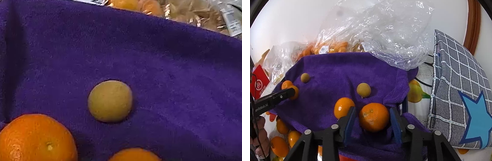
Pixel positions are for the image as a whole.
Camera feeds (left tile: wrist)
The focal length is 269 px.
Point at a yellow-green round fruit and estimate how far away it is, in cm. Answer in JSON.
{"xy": [110, 100], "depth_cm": 16.0}
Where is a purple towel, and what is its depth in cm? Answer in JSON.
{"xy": [180, 75], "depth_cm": 23.2}
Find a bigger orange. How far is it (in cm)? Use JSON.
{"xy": [35, 154], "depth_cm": 11.0}
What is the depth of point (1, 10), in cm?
17.0
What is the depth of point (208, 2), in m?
0.281
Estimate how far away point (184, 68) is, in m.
0.241
